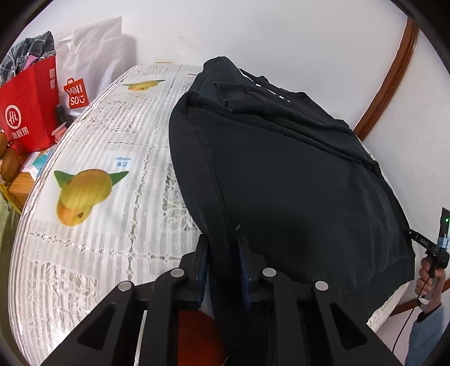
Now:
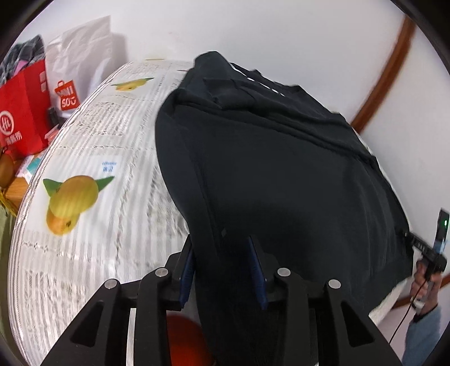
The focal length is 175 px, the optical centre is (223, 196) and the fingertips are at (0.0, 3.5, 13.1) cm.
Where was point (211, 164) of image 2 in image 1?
[224, 163]
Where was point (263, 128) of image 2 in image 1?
[271, 131]
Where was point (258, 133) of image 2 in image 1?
[267, 136]
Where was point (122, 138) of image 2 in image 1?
[135, 135]
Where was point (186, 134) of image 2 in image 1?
[200, 135]
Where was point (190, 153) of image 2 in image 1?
[204, 152]
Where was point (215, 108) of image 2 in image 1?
[226, 111]
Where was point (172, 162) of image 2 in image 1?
[186, 160]
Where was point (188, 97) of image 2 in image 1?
[200, 99]
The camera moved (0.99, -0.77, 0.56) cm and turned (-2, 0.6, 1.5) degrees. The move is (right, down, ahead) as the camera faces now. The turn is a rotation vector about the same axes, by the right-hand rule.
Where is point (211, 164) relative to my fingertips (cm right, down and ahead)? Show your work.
Match in image 1: (224, 163)
Lens distortion: small
Corrected for the turn = (224, 163) rotated by (2, -0.6, -1.5) degrees = (221, 157)
Shift in x = 221 - 211 = 10 px
Pixels from centre = 221 - 223 = -2 px
Depth = (focal length × move right - pixels from centre × move ahead) / shift = (175 × 0.99 - (-2) × 0.56) / 10 = (173.25 - (-1.12)) / 10 = 174.37 / 10 = 17.4 cm
Right of the camera = (x - centre x) × depth / focal length = (211 - 223) × 17.4 / 175 = -1.2 cm
Down from the camera = (y - centre y) × depth / focal length = (164 - 196) × 17.4 / 175 = -3.2 cm
Offset = (right, down, depth) - fingertips = (-1.2, -3.2, 17.4) - (0.0, 3.5, 13.1) = (-1.2, -6.7, 4.3) cm
Between the fingers? no
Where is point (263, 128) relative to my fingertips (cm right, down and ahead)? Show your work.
Match in image 1: (271, 131)
Lens distortion: small
Corrected for the turn = (271, 131) rotated by (2, -0.6, -1.5) degrees = (268, 123)
Shift in x = 268 - 263 = 5 px, too small to triangulate
Estimated depth ≈ 22.9 cm
Right of the camera ≈ 5.7 cm
Down from the camera ≈ -9.6 cm
Offset = (right, down, depth) - fingertips = (5.7, -9.6, 22.9) - (0.0, 3.5, 13.1) = (5.7, -13.1, 9.8) cm
Between the fingers? no
